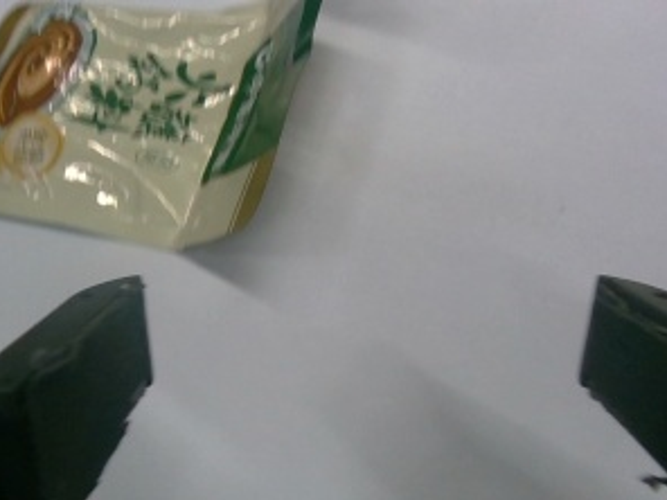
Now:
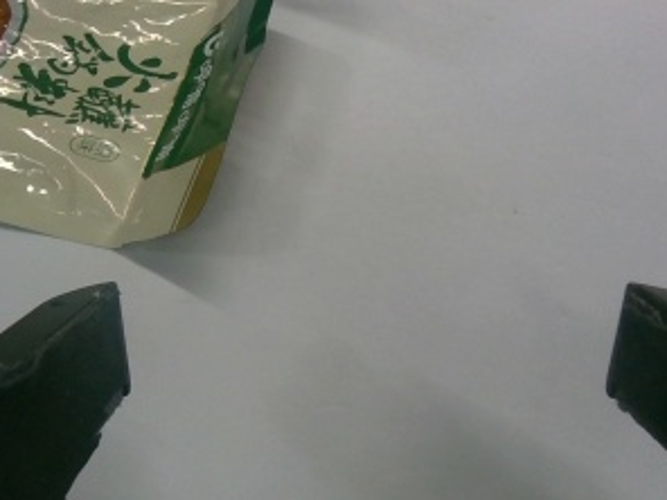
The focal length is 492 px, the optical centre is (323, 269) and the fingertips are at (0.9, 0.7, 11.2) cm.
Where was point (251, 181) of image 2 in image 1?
[301, 185]
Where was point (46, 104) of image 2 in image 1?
[114, 121]
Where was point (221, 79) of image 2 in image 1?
[272, 89]
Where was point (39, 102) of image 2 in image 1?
[108, 119]
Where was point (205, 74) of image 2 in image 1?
[257, 86]
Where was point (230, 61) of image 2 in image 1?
[280, 72]
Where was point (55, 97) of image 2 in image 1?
[121, 115]
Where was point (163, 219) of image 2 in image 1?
[220, 223]
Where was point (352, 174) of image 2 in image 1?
[397, 176]
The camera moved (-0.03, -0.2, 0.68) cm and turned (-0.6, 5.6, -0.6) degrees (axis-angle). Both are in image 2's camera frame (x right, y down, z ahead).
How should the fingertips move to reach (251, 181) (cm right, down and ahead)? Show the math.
Same point in image 1: (301, 185)
Lens distortion: small
With the camera's turn undone = (301, 185) rotated by (0.6, -5.6, 0.6) degrees = (253, 178)
Shift in y = 178 - 181 = -3 px, too small to triangulate
Depth by eye ≈ 17.1 cm
Right of the camera = (x - centre x) × depth / focal length = (251 - 323) × 17.1 / 492 = -2.5 cm
Down from the camera = (y - centre y) × depth / focal length = (181 - 269) × 17.1 / 492 = -3.1 cm
From the fingertips = (right, down, depth) - fingertips = (-2.5, -3.1, 17.1) - (0.9, 0.7, 11.2) = (-3.4, -3.8, 5.9) cm
Between the fingers? no
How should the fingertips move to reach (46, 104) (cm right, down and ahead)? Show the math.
Same point in image 1: (114, 121)
Lens distortion: small
With the camera's turn undone = (114, 121) rotated by (0.6, -5.6, 0.6) degrees = (55, 105)
Shift in x = 55 - 46 = 9 px, too small to triangulate
Depth by eye ≈ 17.8 cm
Right of the camera = (x - centre x) × depth / focal length = (46 - 323) × 17.8 / 492 = -10.0 cm
Down from the camera = (y - centre y) × depth / focal length = (104 - 269) × 17.8 / 492 = -6.0 cm
From the fingertips = (right, down, depth) - fingertips = (-10.0, -6.0, 17.8) - (0.9, 0.7, 11.2) = (-10.9, -6.7, 6.6) cm
Between the fingers? no
